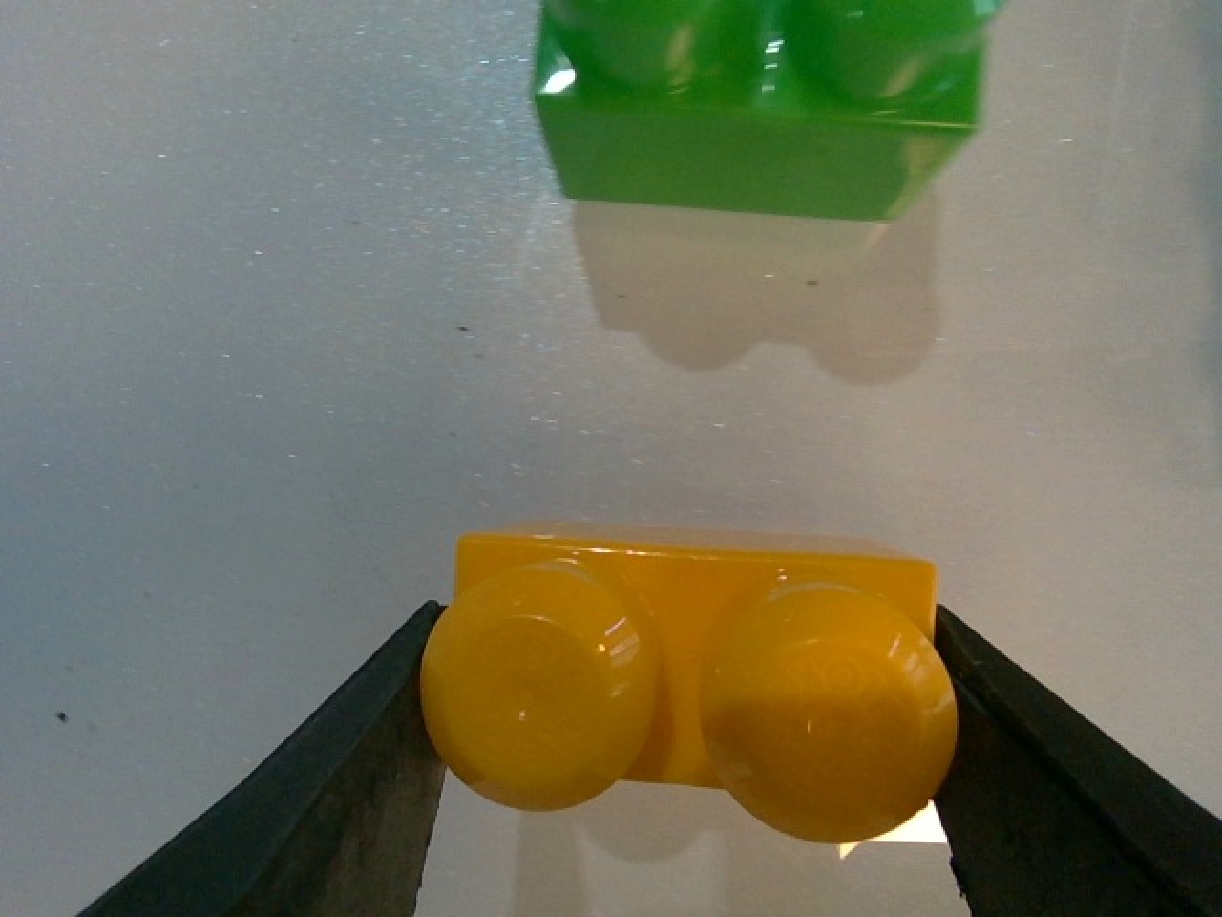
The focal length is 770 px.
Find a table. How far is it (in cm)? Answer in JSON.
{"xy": [230, 287], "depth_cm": 15.1}
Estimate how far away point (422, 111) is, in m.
0.150
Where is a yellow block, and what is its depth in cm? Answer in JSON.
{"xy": [694, 572], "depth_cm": 9.2}
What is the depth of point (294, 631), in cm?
14.7
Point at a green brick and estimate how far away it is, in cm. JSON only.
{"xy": [764, 144], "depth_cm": 11.2}
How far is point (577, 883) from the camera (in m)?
0.144
